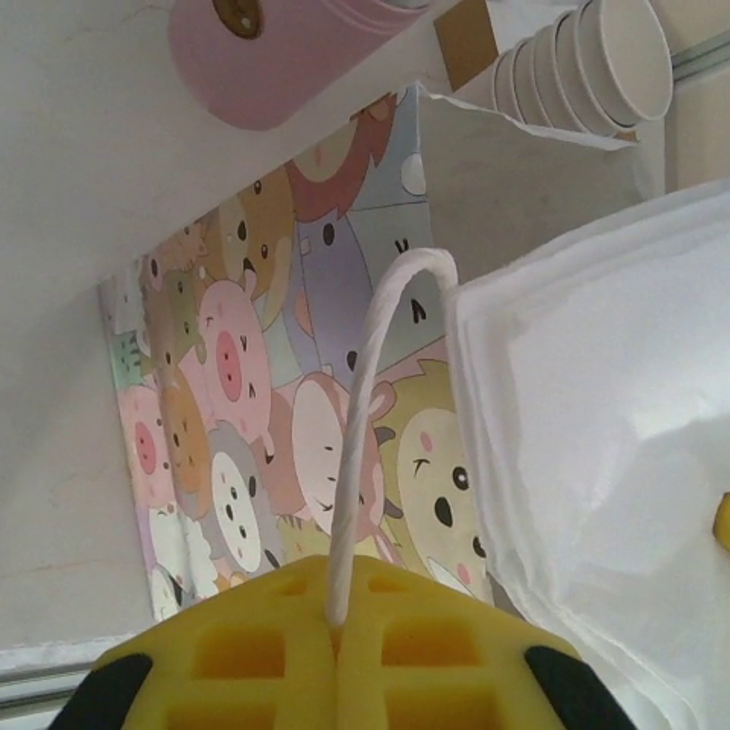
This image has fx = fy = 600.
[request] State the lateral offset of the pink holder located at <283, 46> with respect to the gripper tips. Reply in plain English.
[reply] Around 3.0 centimetres to the left.
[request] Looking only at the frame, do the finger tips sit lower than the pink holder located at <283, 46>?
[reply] Yes.
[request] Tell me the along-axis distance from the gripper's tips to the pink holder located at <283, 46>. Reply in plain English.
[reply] Close to 31.2 centimetres.
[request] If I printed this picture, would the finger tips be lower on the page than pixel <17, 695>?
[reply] No.
